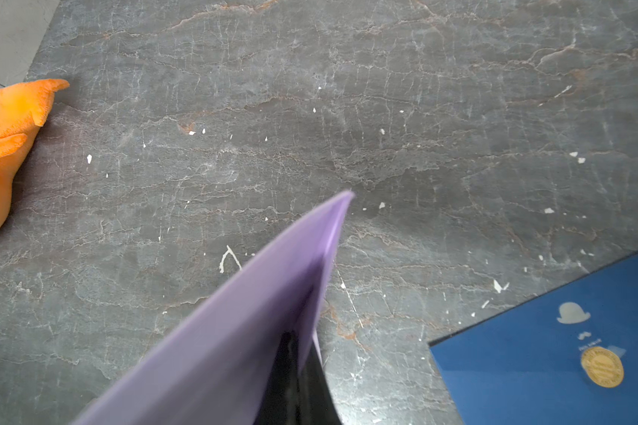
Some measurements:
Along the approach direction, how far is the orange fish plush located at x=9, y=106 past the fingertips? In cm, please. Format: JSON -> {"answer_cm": 21.1}
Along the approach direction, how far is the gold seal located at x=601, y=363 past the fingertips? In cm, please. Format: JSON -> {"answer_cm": 5.9}
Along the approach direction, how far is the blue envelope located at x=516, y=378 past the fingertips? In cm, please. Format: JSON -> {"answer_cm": 5.6}
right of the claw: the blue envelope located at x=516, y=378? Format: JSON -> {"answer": true}
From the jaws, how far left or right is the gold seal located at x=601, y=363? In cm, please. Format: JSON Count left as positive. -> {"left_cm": -22.5}
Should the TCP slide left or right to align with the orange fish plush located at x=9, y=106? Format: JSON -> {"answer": "left"}
